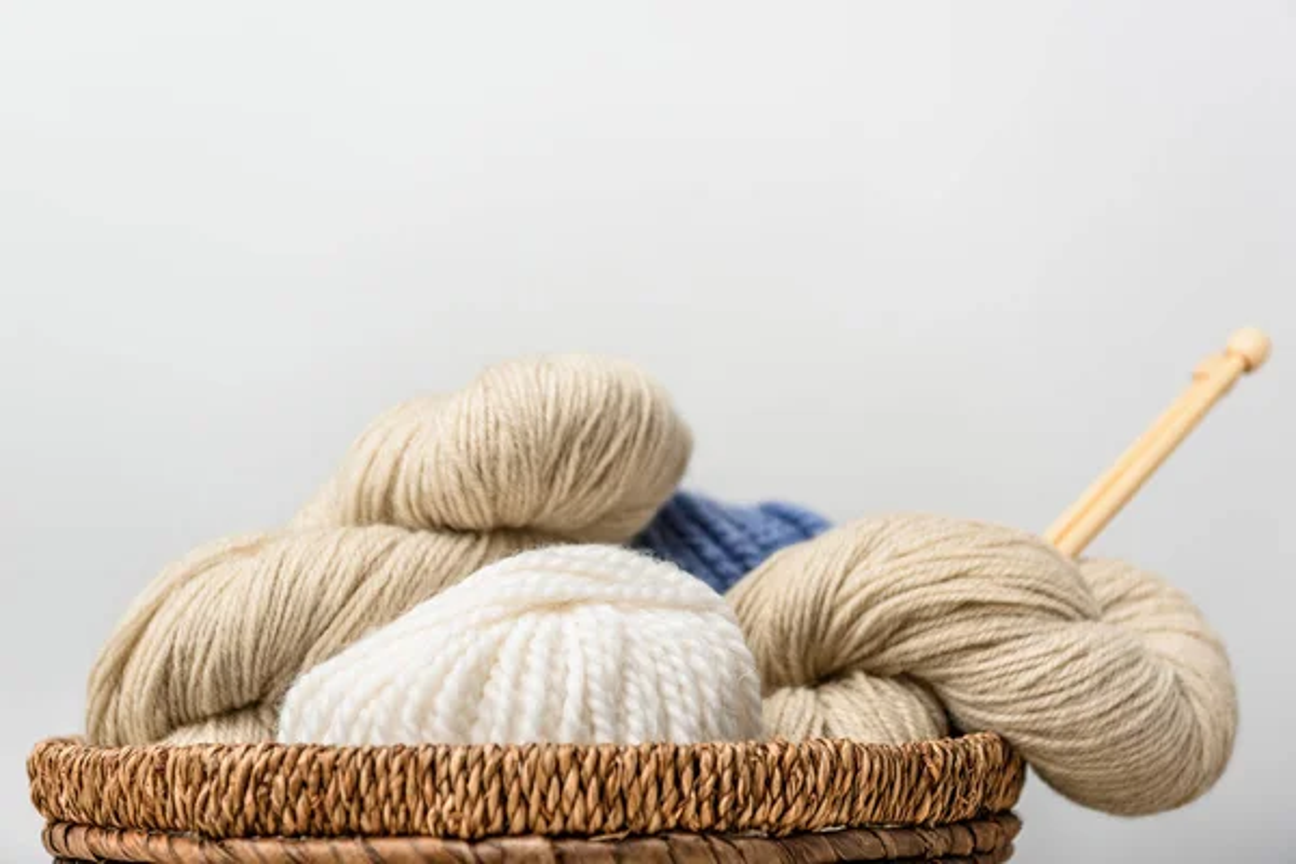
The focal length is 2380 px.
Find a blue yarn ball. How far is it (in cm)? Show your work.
Pixel: (724, 536)
Opposite edges: (633, 543), (828, 528)
Size in pixels = √((828 − 633)² + (543 − 528)²) = 196 px
True size ≈ 7.3 cm
Distance from the camera = focal length × true size ÷ size in pixels = 2380 × 7.3 ÷ 196 = 88.6 cm
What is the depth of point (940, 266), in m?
1.034
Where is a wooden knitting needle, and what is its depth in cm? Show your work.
Pixel: (1156, 443)
Opposite edges: (1057, 547), (1262, 333)
Size in pixels = √((1262 − 1057)² + (547 − 333)²) = 296 px
True size ≈ 10.8 cm
Distance from the camera = focal length × true size ÷ size in pixels = 2380 × 10.8 ÷ 296 = 86.8 cm
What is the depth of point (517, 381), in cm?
77.2
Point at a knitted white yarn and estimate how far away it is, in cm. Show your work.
Pixel: (543, 659)
Opposite edges: (288, 694), (741, 642)
Size in pixels = √((741 − 288)² + (694 − 642)²) = 456 px
True size ≈ 12.4 cm
Distance from the camera = focal length × true size ÷ size in pixels = 2380 × 12.4 ÷ 456 = 64.7 cm
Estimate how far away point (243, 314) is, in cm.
97.4
